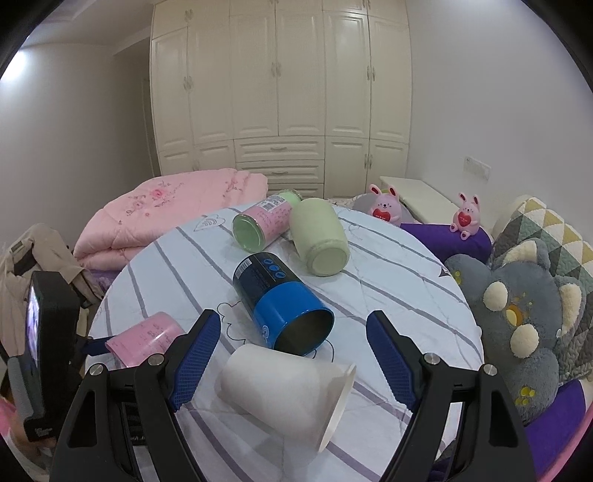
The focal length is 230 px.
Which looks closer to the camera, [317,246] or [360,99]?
[317,246]

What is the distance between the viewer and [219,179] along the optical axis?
131.5 cm

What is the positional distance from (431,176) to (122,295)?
1896 mm

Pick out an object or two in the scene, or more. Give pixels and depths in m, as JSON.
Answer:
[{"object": "blue can", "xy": [282, 300], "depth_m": 0.193}, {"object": "white cup", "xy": [285, 393], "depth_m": 0.125}]

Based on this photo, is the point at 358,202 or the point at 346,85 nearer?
the point at 358,202

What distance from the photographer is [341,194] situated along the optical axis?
2.056 metres

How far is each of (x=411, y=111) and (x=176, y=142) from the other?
2162mm

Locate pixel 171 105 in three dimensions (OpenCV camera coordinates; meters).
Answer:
(-1.099, -1.346, 1.529)

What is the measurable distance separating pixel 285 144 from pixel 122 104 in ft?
7.960

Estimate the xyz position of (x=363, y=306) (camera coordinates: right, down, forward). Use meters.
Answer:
(0.085, 0.063, 0.261)

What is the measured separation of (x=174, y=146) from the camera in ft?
5.793

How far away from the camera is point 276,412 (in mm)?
122

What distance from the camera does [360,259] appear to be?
1.111ft

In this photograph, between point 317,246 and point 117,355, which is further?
point 317,246

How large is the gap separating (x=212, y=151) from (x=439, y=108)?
1.909 m

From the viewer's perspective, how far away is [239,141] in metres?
1.780

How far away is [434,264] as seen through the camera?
0.320m

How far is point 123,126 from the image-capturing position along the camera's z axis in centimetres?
206.7
